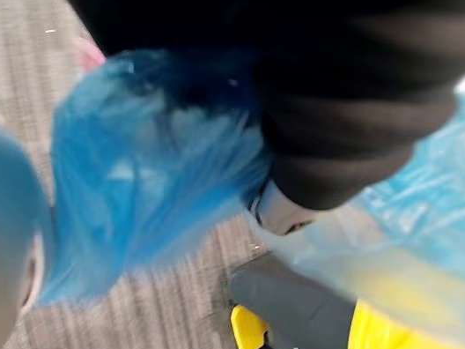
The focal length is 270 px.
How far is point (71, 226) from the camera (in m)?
0.087
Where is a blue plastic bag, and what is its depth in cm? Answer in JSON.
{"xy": [160, 158], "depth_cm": 7.8}
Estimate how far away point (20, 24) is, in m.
0.497
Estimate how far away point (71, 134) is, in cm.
7.4
